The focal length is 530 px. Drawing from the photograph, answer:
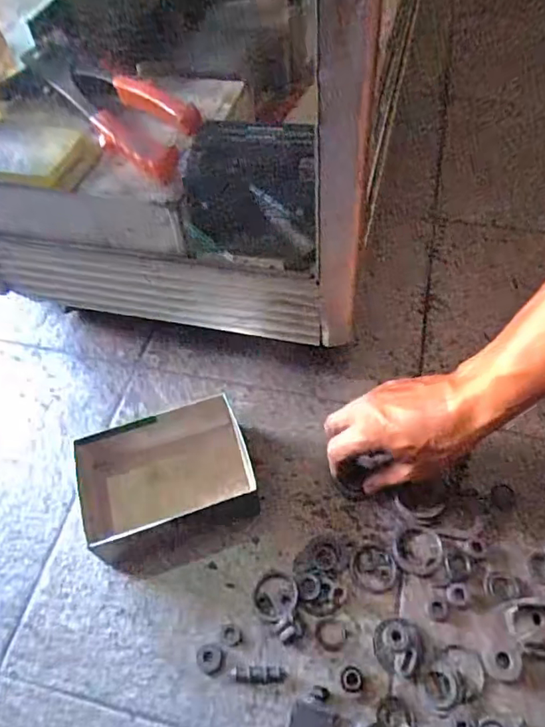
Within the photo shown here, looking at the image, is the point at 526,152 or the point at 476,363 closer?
the point at 476,363

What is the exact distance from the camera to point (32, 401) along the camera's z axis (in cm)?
55.0

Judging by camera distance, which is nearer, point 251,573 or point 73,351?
point 251,573

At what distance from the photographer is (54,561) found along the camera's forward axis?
1.497 feet

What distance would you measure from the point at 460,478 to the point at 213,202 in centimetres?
32.4

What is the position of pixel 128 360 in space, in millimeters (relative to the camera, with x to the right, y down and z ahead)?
(-157, -3, 573)

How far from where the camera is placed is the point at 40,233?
0.47 metres

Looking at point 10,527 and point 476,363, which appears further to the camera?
point 10,527

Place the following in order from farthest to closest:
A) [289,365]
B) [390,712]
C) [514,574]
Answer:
[289,365]
[514,574]
[390,712]

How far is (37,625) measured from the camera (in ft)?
1.40

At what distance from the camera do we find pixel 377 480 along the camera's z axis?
444mm

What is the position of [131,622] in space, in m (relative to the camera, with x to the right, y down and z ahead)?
(-0.114, 0.210, 0.425)

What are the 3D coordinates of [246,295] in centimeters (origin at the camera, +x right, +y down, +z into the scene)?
(-2.3, -6.1, 46.7)

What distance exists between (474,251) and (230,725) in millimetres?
540

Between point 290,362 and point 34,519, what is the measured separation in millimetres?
287

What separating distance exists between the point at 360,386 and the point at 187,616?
0.871 feet

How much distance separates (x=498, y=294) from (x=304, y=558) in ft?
1.20

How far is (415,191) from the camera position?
2.333 feet

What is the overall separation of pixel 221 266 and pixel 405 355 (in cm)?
22.9

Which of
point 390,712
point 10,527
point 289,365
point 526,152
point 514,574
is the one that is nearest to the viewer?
point 390,712

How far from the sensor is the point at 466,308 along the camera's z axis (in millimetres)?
588

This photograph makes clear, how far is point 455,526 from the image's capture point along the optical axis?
0.45 m

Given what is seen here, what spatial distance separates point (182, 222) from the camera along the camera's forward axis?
1.395 ft
